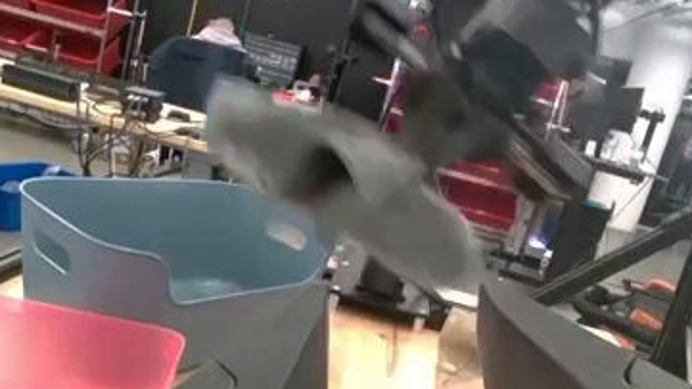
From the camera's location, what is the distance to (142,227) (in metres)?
0.625

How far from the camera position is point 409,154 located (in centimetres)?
38.7

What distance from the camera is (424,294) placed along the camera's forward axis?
0.808 m

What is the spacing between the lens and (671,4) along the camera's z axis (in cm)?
451.1

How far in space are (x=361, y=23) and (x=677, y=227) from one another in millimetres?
531

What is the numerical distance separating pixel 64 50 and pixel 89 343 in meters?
4.650

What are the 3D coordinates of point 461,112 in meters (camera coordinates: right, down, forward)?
(0.071, -0.050, 0.382)

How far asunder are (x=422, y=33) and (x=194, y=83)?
2485mm

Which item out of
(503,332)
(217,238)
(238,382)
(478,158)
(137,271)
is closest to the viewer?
(238,382)

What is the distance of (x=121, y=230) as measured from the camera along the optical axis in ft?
1.996

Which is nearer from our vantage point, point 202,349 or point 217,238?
point 202,349

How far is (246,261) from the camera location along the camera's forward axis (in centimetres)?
68.8

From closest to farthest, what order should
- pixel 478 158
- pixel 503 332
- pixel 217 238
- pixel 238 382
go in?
pixel 238 382, pixel 503 332, pixel 478 158, pixel 217 238

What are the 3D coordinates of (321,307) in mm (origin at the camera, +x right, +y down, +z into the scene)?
(-4, 17, 96)

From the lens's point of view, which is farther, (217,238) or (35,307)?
(217,238)

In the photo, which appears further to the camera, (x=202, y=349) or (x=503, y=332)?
(x=202, y=349)

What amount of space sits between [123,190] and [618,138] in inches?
148.15

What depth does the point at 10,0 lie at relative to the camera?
14.631 feet

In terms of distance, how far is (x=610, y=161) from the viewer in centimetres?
378.8

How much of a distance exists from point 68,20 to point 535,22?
4775mm

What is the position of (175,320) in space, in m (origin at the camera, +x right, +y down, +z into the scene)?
(-0.130, 0.097, 0.473)

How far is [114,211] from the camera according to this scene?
1.967ft

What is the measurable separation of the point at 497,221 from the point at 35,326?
3.731 metres
